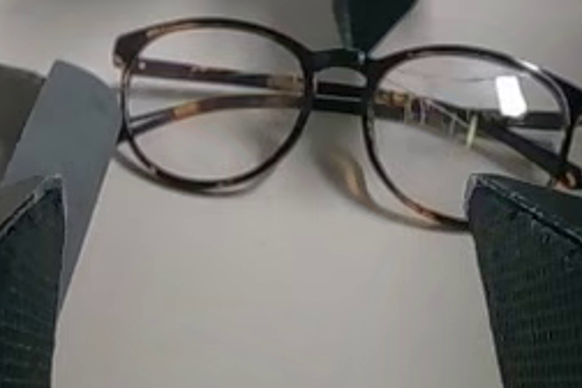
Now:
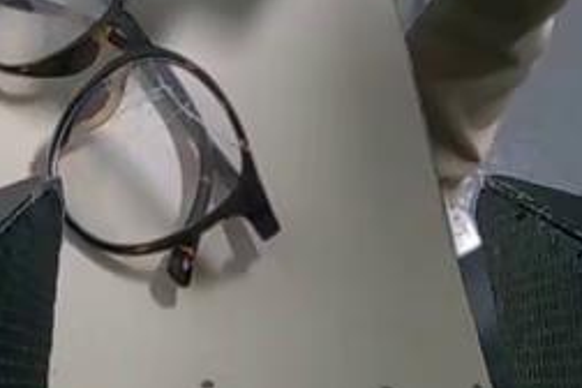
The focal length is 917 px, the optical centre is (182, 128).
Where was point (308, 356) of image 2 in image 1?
out of view
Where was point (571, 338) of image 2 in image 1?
on the gripper
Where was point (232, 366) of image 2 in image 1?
out of view
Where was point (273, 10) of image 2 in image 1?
hidden
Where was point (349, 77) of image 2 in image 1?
out of view
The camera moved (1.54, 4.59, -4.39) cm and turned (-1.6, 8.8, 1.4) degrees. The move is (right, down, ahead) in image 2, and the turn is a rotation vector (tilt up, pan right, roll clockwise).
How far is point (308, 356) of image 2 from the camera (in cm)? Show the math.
Match in image 1: out of view, so can't triangulate
Depth ≈ 18.6 cm
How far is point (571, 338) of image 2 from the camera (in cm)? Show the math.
Match in image 1: it moves with the camera, so can't triangulate
Depth ≈ 8.1 cm
